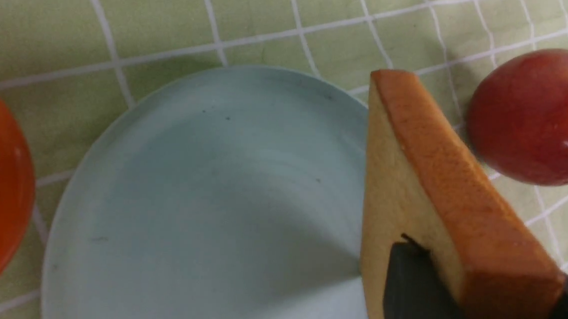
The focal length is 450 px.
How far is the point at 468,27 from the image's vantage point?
12.39 inches

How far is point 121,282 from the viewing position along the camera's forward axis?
7.16 inches

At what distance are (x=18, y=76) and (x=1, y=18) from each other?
24 millimetres

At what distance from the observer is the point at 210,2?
8.67 inches

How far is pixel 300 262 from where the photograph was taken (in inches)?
8.76

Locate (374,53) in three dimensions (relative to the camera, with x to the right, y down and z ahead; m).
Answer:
(0.053, -0.062, 0.267)

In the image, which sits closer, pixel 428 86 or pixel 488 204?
pixel 488 204

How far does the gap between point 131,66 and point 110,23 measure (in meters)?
0.020

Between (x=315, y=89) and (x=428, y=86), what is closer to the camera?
(x=315, y=89)

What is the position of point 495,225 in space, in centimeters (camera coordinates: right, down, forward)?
(4.5, 1.4, 9.7)

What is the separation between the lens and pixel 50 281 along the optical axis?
159 millimetres

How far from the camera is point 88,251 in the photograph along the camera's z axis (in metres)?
0.176

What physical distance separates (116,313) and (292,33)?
0.161m

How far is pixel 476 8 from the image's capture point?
326mm

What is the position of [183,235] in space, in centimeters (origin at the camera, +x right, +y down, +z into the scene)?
(-4.4, 3.3, 19.6)

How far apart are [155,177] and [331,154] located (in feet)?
0.301

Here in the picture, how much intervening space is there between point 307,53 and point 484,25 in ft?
0.519

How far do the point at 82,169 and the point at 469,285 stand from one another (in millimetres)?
138

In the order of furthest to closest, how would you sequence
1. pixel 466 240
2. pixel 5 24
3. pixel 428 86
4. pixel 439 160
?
pixel 428 86 > pixel 5 24 > pixel 439 160 > pixel 466 240

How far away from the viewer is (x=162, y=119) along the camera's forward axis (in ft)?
0.631

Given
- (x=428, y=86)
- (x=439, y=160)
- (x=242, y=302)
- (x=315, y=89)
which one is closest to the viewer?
(x=439, y=160)

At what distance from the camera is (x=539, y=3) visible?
14.40 inches

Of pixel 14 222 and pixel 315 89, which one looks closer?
pixel 14 222
